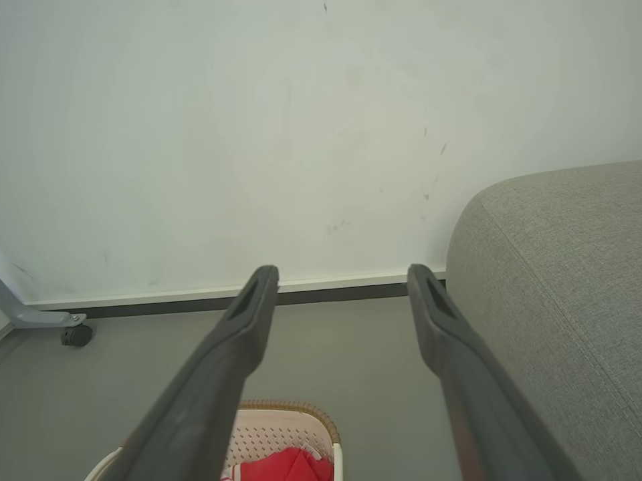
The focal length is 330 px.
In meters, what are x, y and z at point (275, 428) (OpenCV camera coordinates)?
(-0.068, 0.273, 0.452)

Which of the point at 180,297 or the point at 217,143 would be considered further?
the point at 180,297

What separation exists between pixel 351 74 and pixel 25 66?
587 mm

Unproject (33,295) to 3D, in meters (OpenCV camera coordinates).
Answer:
(-0.780, 0.151, 0.912)

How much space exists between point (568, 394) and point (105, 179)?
33.30 inches

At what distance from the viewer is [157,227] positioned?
76.0 cm

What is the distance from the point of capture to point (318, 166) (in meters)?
0.65

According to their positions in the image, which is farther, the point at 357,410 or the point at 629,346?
the point at 357,410

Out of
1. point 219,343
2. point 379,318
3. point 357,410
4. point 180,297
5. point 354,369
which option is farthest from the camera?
point 180,297

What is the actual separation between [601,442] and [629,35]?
2.032 ft

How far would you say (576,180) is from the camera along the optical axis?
39.6 cm

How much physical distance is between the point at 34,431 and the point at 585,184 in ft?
3.46

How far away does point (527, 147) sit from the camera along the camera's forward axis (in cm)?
57.2

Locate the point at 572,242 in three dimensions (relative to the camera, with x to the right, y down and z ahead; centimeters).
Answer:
(25.7, 0.1, 30.4)

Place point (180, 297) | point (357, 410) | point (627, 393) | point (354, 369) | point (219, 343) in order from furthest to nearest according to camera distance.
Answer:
point (180, 297) → point (354, 369) → point (357, 410) → point (627, 393) → point (219, 343)

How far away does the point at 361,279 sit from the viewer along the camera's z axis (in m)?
0.76

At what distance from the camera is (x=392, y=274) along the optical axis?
2.450 feet

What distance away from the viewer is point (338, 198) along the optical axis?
673mm

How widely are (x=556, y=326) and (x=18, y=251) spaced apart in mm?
1120

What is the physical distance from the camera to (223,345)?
79 mm

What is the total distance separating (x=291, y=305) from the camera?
83.0 centimetres

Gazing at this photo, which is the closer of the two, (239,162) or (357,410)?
(357,410)

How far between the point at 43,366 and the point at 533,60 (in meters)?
1.22
